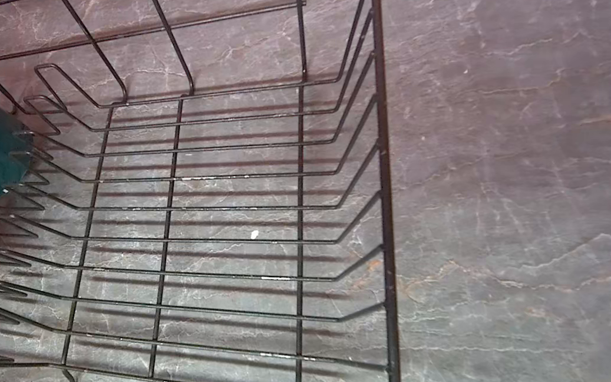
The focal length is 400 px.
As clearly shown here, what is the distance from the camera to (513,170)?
1.097 ft

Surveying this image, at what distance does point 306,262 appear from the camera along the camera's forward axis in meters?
0.321

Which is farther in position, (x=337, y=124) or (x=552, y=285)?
(x=337, y=124)

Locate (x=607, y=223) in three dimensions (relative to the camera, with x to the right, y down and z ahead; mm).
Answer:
(190, 21, 318)

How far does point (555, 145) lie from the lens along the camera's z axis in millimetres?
338

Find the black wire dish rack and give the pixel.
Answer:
(382,167)

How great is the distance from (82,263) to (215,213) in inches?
5.35

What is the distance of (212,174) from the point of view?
0.352 meters

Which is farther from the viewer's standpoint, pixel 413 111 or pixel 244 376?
pixel 413 111

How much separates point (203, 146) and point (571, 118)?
0.280m

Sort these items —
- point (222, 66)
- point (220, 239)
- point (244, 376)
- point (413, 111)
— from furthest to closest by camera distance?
1. point (222, 66)
2. point (413, 111)
3. point (220, 239)
4. point (244, 376)

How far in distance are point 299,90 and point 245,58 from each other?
0.221 ft

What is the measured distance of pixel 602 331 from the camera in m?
0.297

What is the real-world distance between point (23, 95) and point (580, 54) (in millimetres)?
529

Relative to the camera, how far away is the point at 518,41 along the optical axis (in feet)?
1.207

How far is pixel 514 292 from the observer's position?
1.005 feet

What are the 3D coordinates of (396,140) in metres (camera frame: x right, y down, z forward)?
(0.067, -0.037, 0.349)

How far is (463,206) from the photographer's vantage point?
1.077 ft
